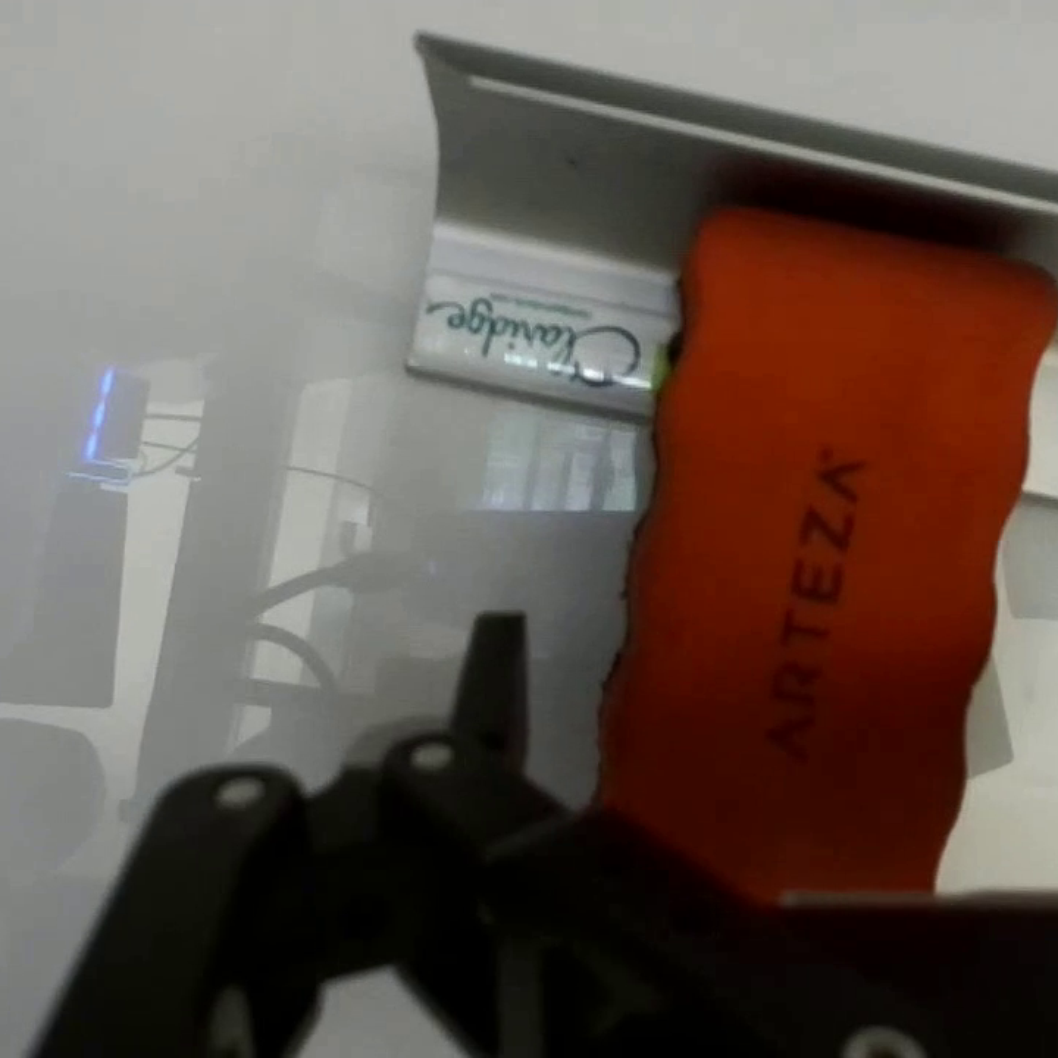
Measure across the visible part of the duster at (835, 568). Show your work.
True span ≈ 5.1 cm
Opposite edges: (638, 529), (997, 600)
Span in pixels = √((997 - 638)² + (600 - 529)²) = 366 px
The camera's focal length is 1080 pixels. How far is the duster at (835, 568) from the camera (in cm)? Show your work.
Depth = focal length · true span / span in pixels = 1080 · 5.1 / 366 = 15.0 cm
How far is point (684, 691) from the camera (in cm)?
14.9
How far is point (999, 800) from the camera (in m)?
0.205
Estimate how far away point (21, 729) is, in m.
0.196
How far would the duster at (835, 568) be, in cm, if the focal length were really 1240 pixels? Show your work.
Depth = focal length · true span / span in pixels = 1240 · 5.1 / 366 = 17.3 cm
